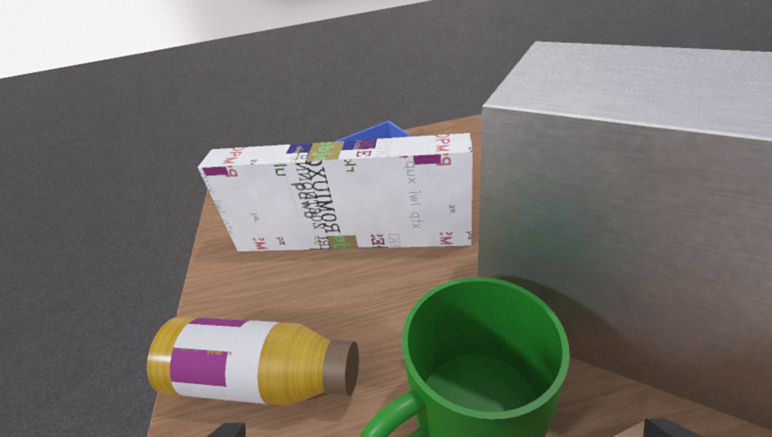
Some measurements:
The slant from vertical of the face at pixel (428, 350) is 2 degrees.
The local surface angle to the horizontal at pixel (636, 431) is 1 degree.
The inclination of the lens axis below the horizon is 39 degrees.
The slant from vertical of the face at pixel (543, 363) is 1 degree.
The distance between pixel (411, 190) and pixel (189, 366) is 182 mm.
